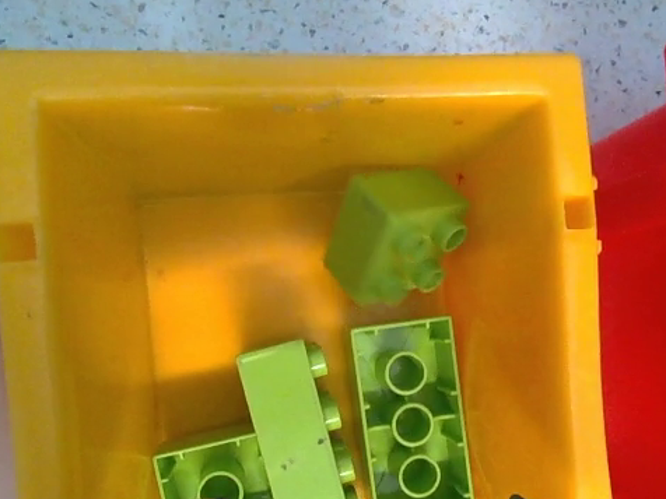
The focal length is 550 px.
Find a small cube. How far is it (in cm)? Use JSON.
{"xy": [395, 235], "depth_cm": 14.3}
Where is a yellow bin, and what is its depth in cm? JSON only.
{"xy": [81, 288], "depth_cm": 11.3}
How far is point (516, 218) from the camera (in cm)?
13.2
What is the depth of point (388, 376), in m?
0.16
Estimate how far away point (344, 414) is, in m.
0.18
